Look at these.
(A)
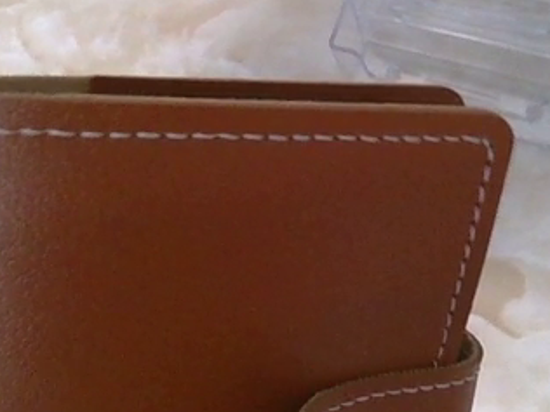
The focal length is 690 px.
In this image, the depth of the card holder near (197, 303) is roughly 8.5 centimetres.
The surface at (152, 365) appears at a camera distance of 8.6 centimetres.
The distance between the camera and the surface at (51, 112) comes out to 7.4 centimetres.
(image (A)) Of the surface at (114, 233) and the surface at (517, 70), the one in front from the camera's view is the surface at (114, 233).
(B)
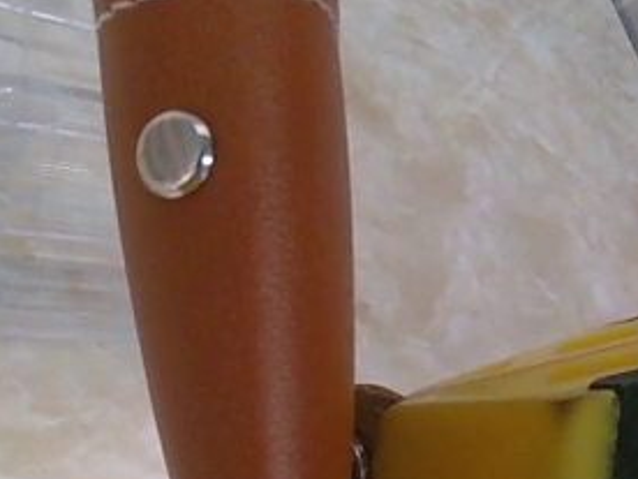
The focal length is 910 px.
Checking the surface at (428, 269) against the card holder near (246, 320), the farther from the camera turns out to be the surface at (428, 269).
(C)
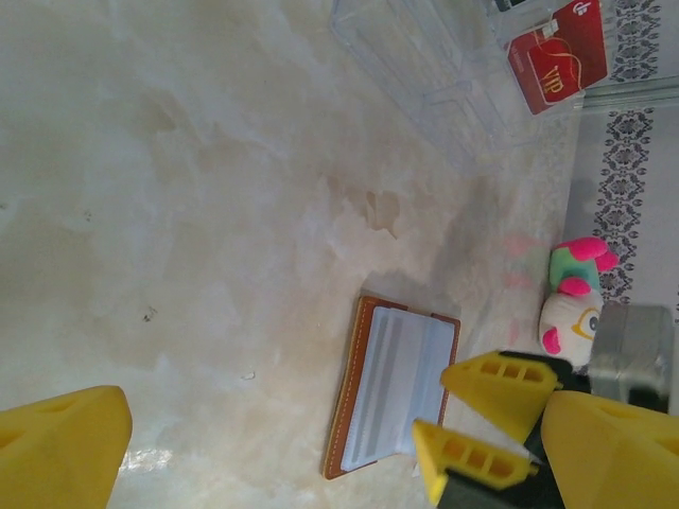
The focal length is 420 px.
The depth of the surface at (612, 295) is 72.7 centimetres.
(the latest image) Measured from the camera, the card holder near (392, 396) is 26.4 centimetres away.
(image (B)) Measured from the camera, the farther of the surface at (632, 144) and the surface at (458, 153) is the surface at (632, 144).
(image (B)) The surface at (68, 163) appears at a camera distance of 34.7 centimetres.
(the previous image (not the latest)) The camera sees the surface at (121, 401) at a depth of 30.4 centimetres.
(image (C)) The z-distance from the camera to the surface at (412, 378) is 28.3 centimetres.
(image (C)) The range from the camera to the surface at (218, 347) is 16.8 centimetres.
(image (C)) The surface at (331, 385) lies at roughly 23.0 centimetres from the camera.
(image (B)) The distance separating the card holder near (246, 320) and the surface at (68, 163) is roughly 29.2 centimetres.
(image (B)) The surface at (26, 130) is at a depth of 34.3 centimetres.
